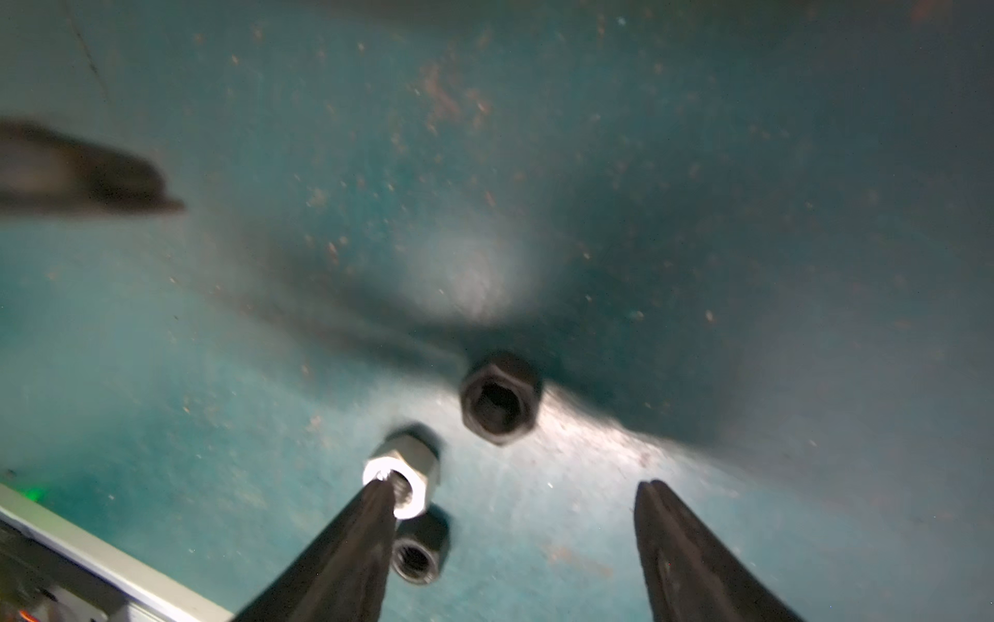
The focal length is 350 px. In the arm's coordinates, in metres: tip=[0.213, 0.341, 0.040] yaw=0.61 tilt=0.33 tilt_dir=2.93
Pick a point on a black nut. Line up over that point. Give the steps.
Black nut: pixel (502, 387)
Where the gripper would land: (528, 442)
Offset right in the picture ≈ -0.007 m
Offset up in the picture ≈ 0.022 m
Picture right, in the arm's axes = (cos(yaw), sin(yaw)) = (cos(0.61), sin(0.61)) = (0.820, 0.573)
Picture up, in the arm's axes = (-sin(yaw), cos(yaw)) = (-0.573, 0.820)
Move = offset right · picture right + offset up · picture up = -0.007 · (0.820, 0.573) + 0.022 · (-0.573, 0.820) = (-0.018, 0.014) m
New position = tip + move = (0.213, 0.341) + (-0.018, 0.014) = (0.195, 0.355) m
Distance to move = √((-0.018)² + 0.014²) = 0.023 m
Lined up to begin with (within 0.02 m)? 0.023 ≥ 0.02, so no
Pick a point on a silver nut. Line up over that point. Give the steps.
Silver nut: pixel (405, 463)
Where the gripper would land: (528, 442)
Offset right in the picture ≈ -0.041 m
Offset up in the picture ≈ -0.008 m
Picture right, in the arm's axes = (cos(yaw), sin(yaw)) = (cos(0.61), sin(0.61)) = (0.820, 0.573)
Picture up, in the arm's axes = (-sin(yaw), cos(yaw)) = (-0.573, 0.820)
Move = offset right · picture right + offset up · picture up = -0.041 · (0.820, 0.573) + (-0.008) · (-0.573, 0.820) = (-0.029, -0.030) m
New position = tip + move = (0.213, 0.341) + (-0.029, -0.030) = (0.184, 0.311) m
Distance to move = √((-0.029)² + (-0.030)²) = 0.042 m
Lined up to begin with (within 0.02 m)? 0.042 ≥ 0.02, so no
